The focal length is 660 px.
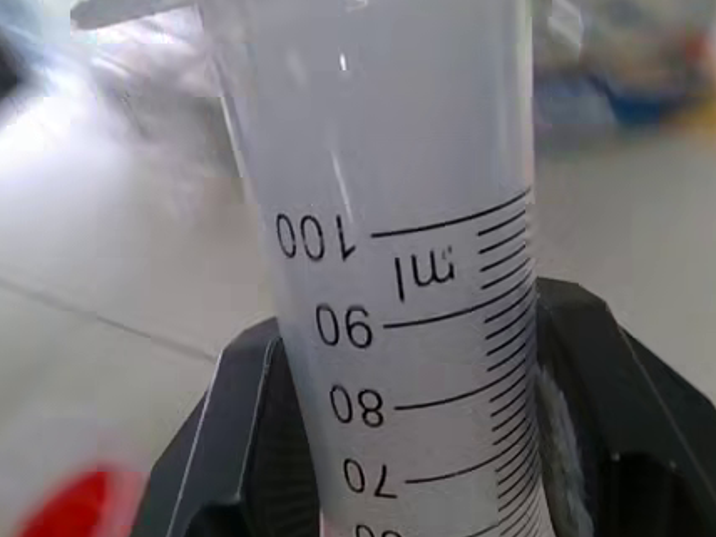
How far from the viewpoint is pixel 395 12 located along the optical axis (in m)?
0.063

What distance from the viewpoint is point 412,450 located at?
3.03 inches

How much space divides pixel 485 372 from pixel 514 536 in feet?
0.089

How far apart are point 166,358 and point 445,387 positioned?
0.324 metres

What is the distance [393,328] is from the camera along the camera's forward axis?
7.1cm

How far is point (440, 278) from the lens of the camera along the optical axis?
2.73 inches

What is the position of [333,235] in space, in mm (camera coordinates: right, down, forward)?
(-2, -3, 69)

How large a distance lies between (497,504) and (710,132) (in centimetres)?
34.6

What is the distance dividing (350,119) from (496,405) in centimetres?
3.7

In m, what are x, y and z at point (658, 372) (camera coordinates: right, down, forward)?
(0.031, 0.011, 0.066)

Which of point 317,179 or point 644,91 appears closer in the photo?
point 317,179

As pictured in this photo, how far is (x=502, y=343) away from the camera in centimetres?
7.5

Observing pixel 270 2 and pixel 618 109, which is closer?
pixel 270 2

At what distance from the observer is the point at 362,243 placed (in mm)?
68

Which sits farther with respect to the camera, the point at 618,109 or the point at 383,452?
the point at 618,109

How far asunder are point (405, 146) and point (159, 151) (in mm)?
429

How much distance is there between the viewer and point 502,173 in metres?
0.070

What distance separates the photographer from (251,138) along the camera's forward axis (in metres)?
0.071

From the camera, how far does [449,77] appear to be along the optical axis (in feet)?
0.214

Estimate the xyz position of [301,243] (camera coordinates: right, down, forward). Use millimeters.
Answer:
(-6, -3, 71)
